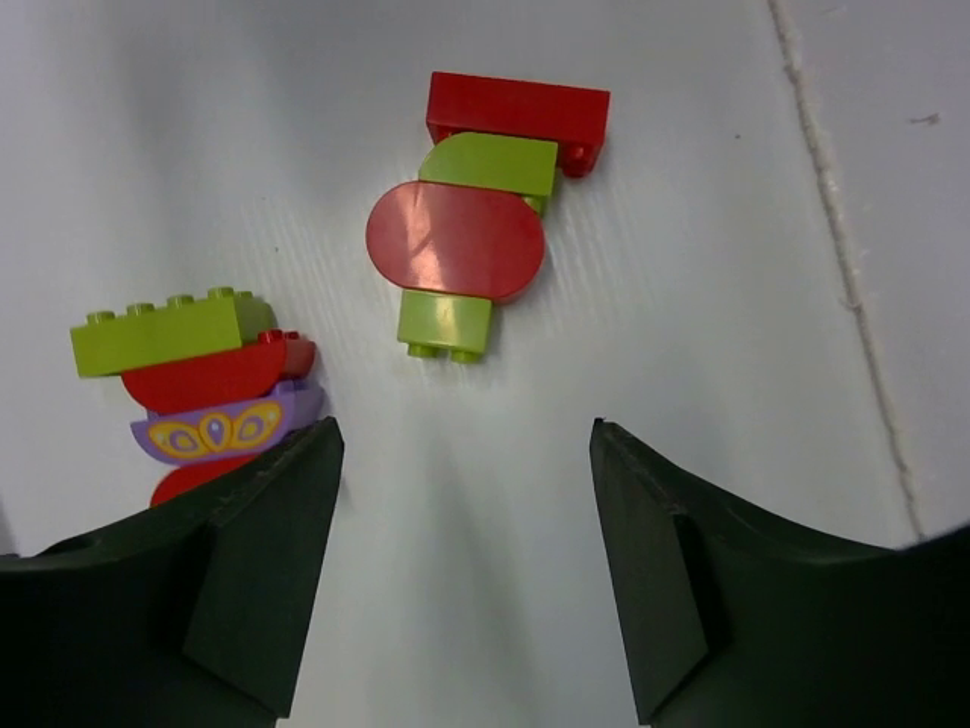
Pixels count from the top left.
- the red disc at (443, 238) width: 0.037 m
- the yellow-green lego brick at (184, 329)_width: 0.020 m
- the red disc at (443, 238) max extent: 0.063 m
